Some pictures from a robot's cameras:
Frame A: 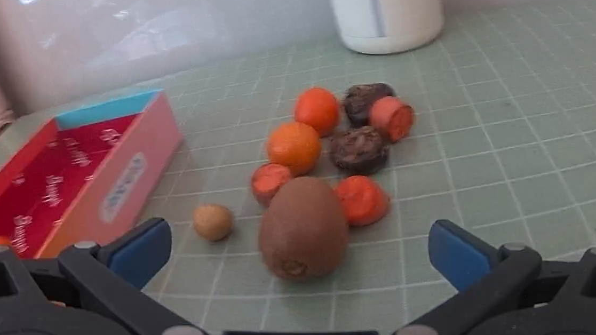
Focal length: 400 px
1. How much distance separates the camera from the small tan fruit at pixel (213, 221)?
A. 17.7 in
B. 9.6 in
B.
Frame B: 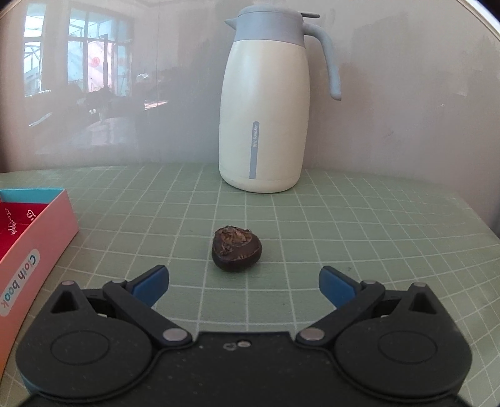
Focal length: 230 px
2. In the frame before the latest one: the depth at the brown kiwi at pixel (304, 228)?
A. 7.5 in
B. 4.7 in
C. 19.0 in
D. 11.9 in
A.
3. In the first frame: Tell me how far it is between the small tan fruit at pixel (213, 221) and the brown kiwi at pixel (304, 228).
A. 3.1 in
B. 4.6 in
A.
